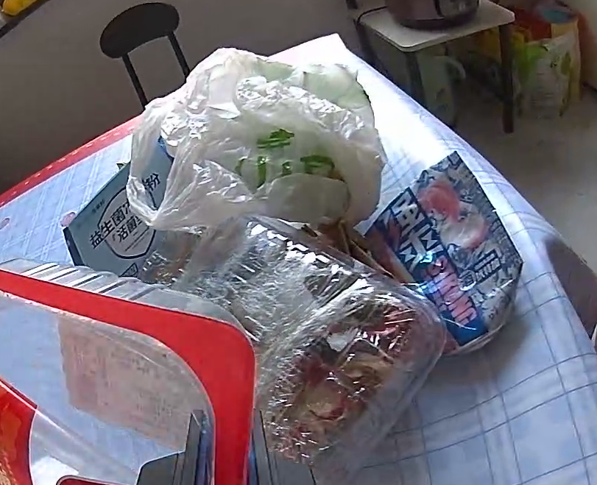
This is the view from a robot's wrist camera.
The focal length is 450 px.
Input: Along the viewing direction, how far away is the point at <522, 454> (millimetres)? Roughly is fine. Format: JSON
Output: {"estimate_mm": 191}
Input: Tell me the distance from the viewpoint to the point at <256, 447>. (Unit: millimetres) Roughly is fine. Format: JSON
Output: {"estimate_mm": 90}
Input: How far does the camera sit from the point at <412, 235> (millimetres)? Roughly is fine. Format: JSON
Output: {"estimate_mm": 287}
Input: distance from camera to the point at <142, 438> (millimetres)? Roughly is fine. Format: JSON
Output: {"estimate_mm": 106}
